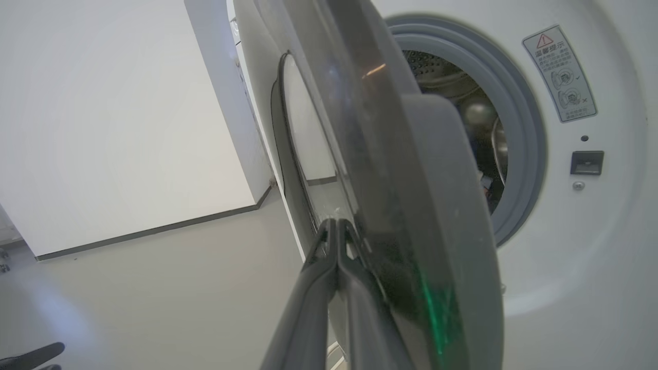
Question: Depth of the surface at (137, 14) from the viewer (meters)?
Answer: Close to 1.238m.

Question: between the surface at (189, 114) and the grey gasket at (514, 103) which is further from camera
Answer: Farther: the surface at (189, 114)

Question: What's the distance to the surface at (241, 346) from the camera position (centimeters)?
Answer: Around 66.4cm.

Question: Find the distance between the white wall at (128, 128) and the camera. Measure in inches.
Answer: I'd estimate 55.7in.

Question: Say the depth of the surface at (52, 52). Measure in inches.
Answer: 48.3in or so.

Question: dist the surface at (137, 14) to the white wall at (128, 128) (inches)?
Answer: About 23.3in, straight-line.

